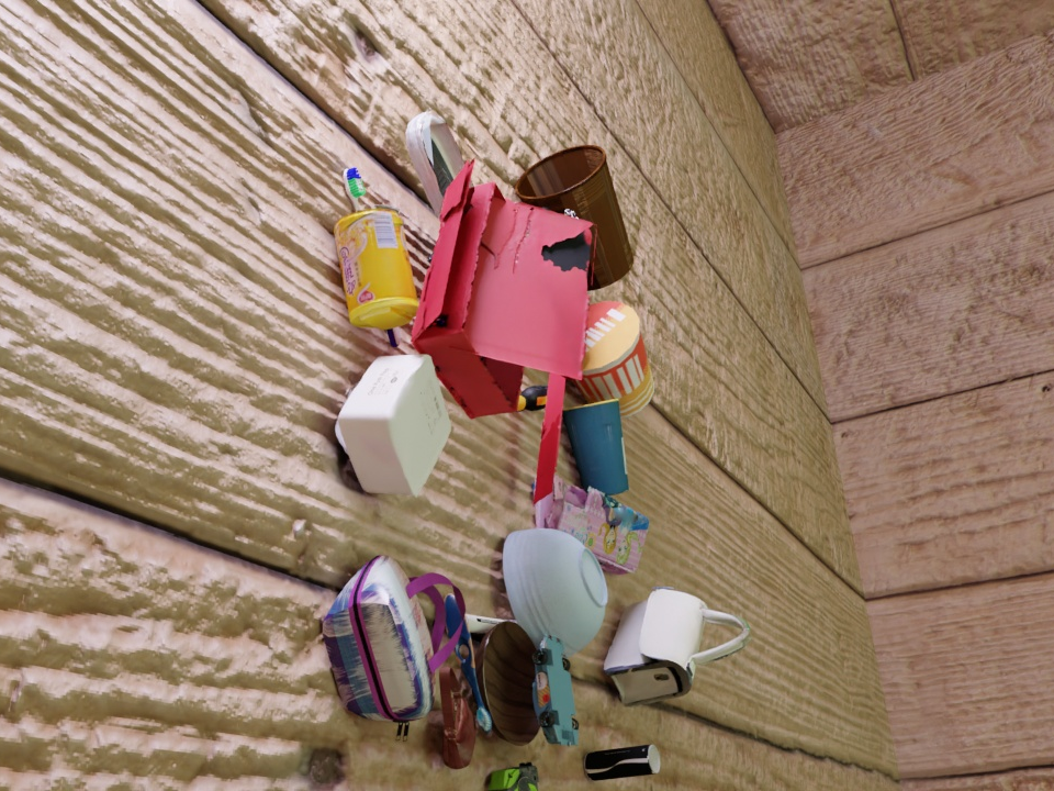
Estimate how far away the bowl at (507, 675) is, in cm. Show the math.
Opposite edges: (505, 621), (512, 744)
Actual size parallel to the image plane ≈ 12.2 cm
Size in pixels = √((512 - 505)² + (744 - 621)²) = 123 px
Focal length ≈ 1010 px
Depth = focal length · actual size / size in pixels = 1010 · 12.2 / 123 = 100.2 cm
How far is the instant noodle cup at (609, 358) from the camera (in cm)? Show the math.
Opposite edges: (622, 302), (622, 415)
Actual size parallel to the image plane ≈ 15.4 cm
Size in pixels = 415 - 302 = 113 px
Depth = focal length · actual size / size in pixels = 1010 · 15.4 / 113 = 137.6 cm
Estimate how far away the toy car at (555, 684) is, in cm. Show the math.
Opposite edges: (546, 635), (561, 745)
Actual size parallel to the image plane ≈ 11.1 cm
Size in pixels = √((561 - 546)² + (745 - 635)²) = 111 px
Depth = focal length · actual size / size in pixels = 1010 · 11.1 / 111 = 101.0 cm
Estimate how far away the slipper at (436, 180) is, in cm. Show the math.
Opposite edges: (412, 119), (453, 259)
Actual size parallel to the image plane ≈ 16.2 cm
Size in pixels = √((453 - 412)² + (259 - 119)²) = 146 px
Depth = focal length · actual size / size in pixels = 1010 · 16.2 / 146 = 112.1 cm
